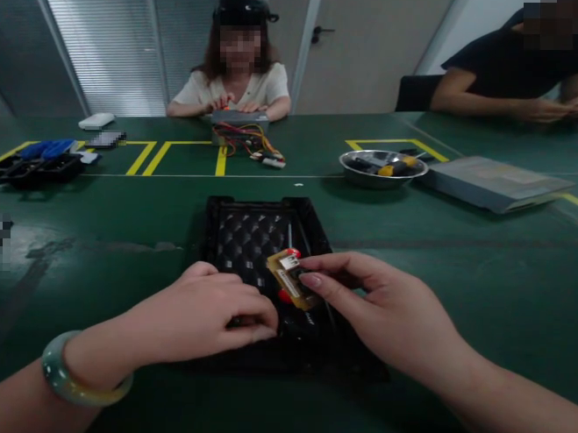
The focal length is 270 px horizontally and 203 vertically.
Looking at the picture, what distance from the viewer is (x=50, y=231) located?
375 millimetres

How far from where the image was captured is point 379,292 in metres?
0.226

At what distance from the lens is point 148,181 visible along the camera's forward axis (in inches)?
22.65

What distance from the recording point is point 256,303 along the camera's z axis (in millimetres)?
225

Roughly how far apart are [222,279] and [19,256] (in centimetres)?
35.1

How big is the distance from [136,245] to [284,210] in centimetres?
26.7

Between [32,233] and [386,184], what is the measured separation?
708 mm

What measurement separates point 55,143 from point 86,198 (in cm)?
26.0

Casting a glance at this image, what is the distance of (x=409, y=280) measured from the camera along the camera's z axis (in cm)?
22.1

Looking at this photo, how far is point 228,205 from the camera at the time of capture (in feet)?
1.606

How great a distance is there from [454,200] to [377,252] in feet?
0.952

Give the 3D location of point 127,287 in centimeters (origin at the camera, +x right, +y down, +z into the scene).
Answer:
(-20.5, 12.2, 30.2)

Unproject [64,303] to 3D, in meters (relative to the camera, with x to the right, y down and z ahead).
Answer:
(-0.271, 0.142, 0.262)

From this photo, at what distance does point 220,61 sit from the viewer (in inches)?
42.11

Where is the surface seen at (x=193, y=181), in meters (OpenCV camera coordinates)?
(-0.215, -0.107, 0.595)

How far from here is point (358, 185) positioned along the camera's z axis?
0.661m

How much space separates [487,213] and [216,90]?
1.112 m

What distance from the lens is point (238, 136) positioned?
2.445ft
